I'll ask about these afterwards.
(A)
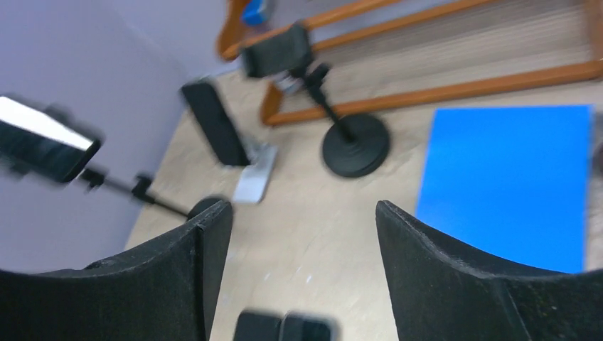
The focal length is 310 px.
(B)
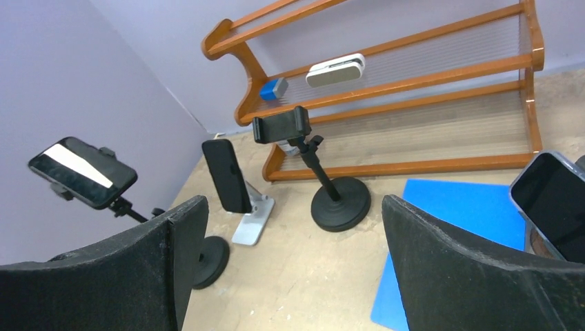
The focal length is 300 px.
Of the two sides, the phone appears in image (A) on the left.
